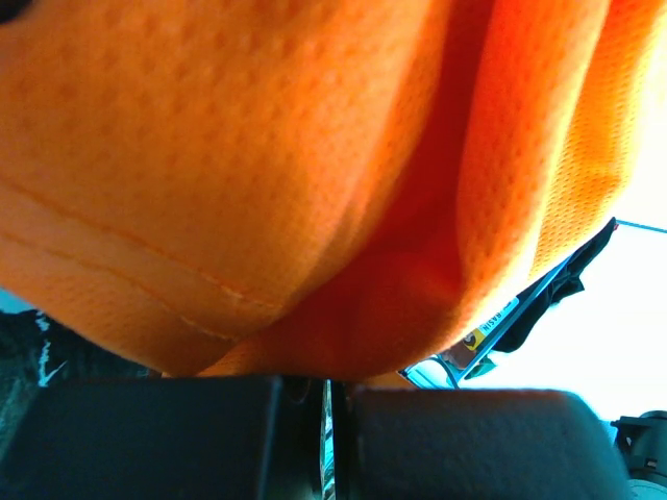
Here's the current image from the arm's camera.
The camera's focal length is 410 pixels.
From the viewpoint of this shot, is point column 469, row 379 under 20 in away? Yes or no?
no

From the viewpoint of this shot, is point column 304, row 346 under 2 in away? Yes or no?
no

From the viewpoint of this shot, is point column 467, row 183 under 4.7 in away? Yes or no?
yes

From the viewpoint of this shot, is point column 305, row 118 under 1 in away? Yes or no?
no

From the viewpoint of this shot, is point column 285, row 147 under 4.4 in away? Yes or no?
yes

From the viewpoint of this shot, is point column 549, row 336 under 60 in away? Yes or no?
yes

